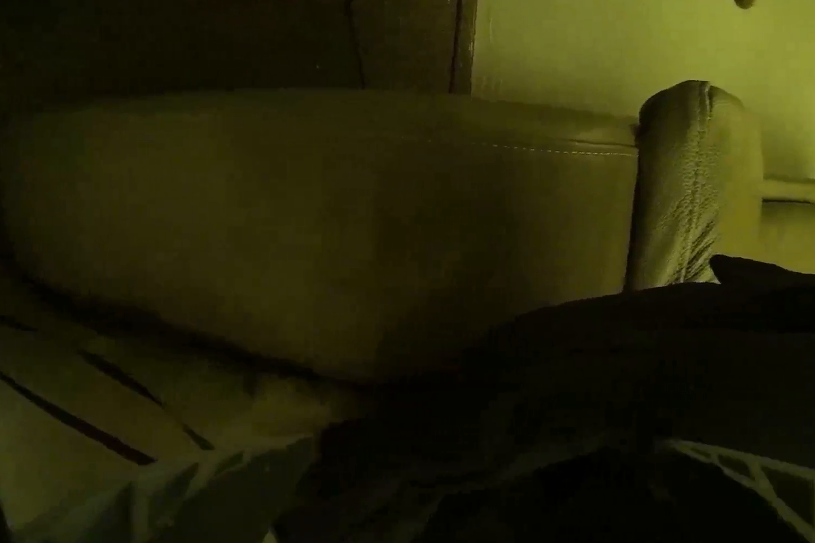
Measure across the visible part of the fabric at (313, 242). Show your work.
Physical size ≈ 13.4 cm
Endpoints: (306, 368), (323, 90)
Apparent size = √((323 - 306)² + (368 - 90)²) = 279 px
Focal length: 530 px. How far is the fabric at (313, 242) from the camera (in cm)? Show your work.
Depth = focal length × physical size / apparent size = 530 × 13.4 / 279 = 25.5 cm
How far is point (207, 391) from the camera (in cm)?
23.6
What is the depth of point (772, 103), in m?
1.125
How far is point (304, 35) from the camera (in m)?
0.787
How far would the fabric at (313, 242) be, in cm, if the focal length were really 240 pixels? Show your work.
Depth = focal length × physical size / apparent size = 240 × 13.4 / 279 = 11.5 cm
